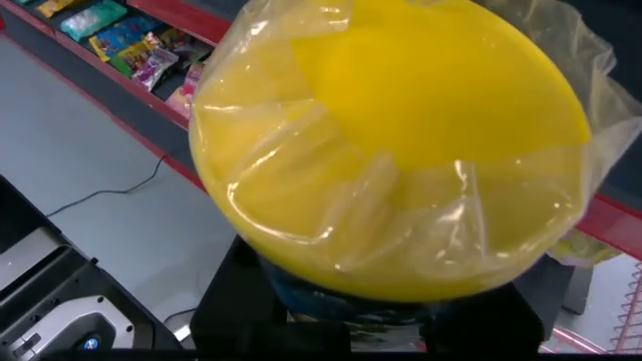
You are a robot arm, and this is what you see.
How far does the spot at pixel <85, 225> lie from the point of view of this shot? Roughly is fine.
1.4 meters
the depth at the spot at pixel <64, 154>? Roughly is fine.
1.6 meters
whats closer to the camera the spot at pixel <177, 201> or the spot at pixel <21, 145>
The spot at pixel <177, 201>
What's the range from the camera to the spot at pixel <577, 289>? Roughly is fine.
1.0 meters
